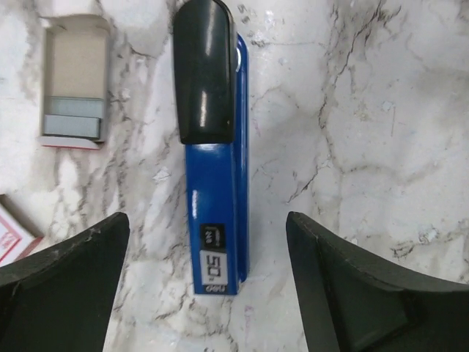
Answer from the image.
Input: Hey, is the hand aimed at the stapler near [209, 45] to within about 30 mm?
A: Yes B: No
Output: B
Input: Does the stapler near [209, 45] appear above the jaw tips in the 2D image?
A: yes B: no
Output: A
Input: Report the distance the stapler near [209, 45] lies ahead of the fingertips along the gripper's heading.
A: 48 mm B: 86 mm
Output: A
